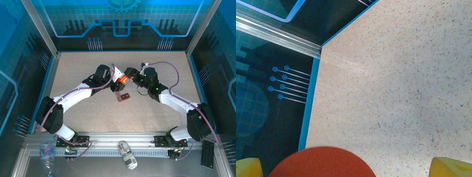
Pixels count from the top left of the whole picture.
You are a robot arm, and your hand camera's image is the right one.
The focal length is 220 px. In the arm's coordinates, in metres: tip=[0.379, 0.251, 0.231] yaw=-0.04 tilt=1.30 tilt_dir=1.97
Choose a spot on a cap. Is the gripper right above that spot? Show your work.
Cap: at (319, 176)
Going straight down, the gripper lands at: (345, 169)
Gap right in the picture ≈ -0.004 m
Gap up in the picture ≈ -0.003 m
Picture right, in the arm's axes = (cos(yaw), sin(yaw)) = (cos(-0.04), sin(-0.04)) = (0.999, -0.040)
Picture up, in the arm's axes = (-sin(yaw), cos(yaw)) = (0.040, 0.999)
Move = gap right × picture right + gap up × picture up = -0.004 × (0.999, -0.040) + (-0.003) × (0.040, 0.999) = (-0.004, -0.003) m
Goal = tip + move = (0.379, 0.251) + (-0.004, -0.003) = (0.375, 0.248) m
Distance to move = √((-0.004)² + (-0.003)²) = 0.005 m
Lined up (within 0.02 m)? 0.005 < 0.02, so yes
